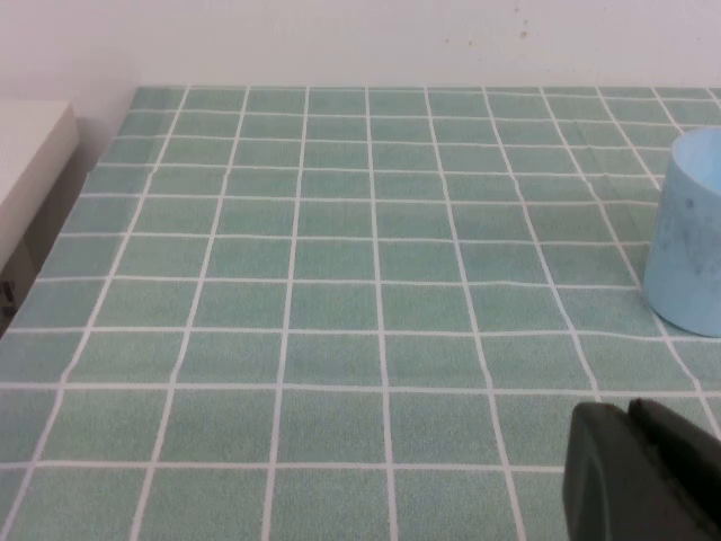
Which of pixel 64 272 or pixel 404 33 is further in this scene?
pixel 404 33

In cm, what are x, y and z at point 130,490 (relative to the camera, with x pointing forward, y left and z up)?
(28.4, 9.2, -8.7)

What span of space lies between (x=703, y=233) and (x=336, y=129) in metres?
0.28

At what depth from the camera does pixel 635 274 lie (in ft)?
1.35

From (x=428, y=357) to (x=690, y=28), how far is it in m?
0.41

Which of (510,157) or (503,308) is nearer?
(503,308)

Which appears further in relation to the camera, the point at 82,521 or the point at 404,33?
the point at 404,33

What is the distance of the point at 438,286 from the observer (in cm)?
39.2

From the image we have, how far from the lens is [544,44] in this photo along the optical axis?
573 millimetres

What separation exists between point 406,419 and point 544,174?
253mm

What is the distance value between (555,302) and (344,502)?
0.17 metres

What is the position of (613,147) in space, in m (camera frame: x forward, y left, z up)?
(0.533, -0.202, 0.103)

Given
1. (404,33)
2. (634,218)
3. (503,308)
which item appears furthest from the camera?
(404,33)

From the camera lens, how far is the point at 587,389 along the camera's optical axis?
0.34 m

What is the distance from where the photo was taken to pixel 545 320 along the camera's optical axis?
37.4cm

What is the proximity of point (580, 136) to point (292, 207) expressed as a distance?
0.25 meters

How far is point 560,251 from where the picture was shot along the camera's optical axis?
1.387 feet

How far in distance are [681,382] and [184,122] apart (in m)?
0.39

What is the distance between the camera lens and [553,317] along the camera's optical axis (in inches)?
14.84

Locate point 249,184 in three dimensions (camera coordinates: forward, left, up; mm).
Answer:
(469, 71, 66)

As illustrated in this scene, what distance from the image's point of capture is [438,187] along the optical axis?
1.549 ft

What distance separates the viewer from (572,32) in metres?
0.57

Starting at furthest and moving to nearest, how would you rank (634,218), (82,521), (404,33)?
1. (404,33)
2. (634,218)
3. (82,521)
